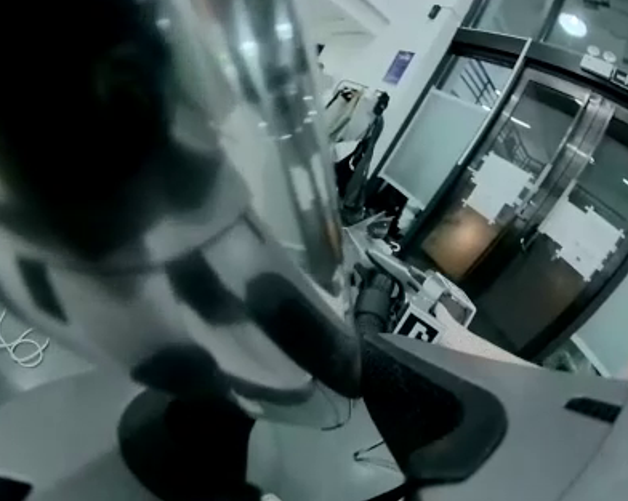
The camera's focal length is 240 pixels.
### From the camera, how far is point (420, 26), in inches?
81.2 in.

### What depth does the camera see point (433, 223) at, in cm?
244.6 cm.

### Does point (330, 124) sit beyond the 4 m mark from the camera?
No.

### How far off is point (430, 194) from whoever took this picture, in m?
2.496 m.

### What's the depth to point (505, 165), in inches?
71.4 in.

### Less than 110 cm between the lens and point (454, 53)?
No.

